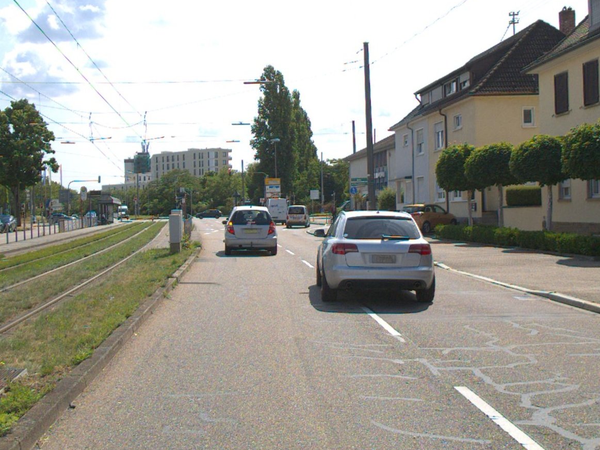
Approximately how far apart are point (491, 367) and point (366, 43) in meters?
42.9

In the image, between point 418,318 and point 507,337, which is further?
point 418,318

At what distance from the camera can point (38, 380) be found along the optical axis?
24.2ft

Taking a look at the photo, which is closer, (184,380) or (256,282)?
(184,380)

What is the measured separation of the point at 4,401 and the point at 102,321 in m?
4.56

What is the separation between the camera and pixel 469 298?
47.2 ft

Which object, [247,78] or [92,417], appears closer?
[92,417]

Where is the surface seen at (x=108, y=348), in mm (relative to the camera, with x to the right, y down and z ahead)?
(-1974, 1213, 8562)

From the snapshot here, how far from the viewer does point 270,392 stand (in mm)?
7068

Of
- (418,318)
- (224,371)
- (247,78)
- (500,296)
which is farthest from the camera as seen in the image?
(247,78)

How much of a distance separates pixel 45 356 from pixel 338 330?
12.2 feet

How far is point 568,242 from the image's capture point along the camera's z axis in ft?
77.6

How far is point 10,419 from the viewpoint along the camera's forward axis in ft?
18.3

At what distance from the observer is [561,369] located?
820 centimetres

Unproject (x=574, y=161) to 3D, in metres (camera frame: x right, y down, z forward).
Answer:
(7.55, -1.67, 23.13)

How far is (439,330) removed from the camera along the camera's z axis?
10.7 metres

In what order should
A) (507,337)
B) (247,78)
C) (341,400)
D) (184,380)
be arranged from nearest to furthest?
(341,400)
(184,380)
(507,337)
(247,78)

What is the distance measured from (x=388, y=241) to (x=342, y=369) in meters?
4.76

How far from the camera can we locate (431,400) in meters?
6.82

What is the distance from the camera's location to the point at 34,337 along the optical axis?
1021 centimetres

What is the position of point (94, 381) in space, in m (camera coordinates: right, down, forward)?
(-1.77, 1.28, 7.14)

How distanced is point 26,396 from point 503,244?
23337mm

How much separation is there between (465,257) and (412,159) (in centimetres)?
3235
